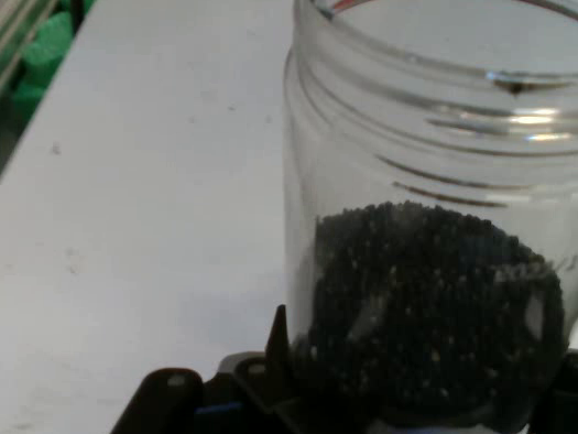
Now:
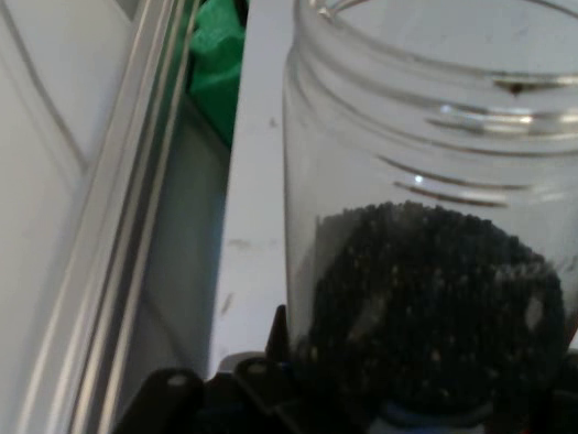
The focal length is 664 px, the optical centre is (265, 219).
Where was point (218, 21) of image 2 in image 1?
[56, 39]
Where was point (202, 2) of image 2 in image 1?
[49, 16]
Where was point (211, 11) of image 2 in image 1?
[53, 27]
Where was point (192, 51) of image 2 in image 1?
[23, 59]
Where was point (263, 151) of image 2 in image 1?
[37, 174]
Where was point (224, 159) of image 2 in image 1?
hidden
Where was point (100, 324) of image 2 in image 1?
out of view
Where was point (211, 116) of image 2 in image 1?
hidden
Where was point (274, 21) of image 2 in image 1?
[97, 54]
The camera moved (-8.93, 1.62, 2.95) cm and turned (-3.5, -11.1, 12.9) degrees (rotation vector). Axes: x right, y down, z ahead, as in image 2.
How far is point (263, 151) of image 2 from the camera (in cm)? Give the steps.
Same point in image 1: (37, 174)
Lens distortion: small
Without the rotation = (37, 174) rotated by (3.5, 11.1, -12.9) degrees = (163, 172)
Parallax in x = 163 - 263 = -100 px
Pixels from centre = 163 - 265 = -102 px
Depth = (focal length * move right - pixels from centre * move ahead) / parallax = (664 * (-8.93) - (-102) * 2.95) / (-100) = (-5929.52 - (-300.9)) / (-100) = -5628.62 / (-100) = 56.3 cm
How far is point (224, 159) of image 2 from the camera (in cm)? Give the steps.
Same point in image 1: hidden, so can't triangulate
Depth: about 99.6 cm
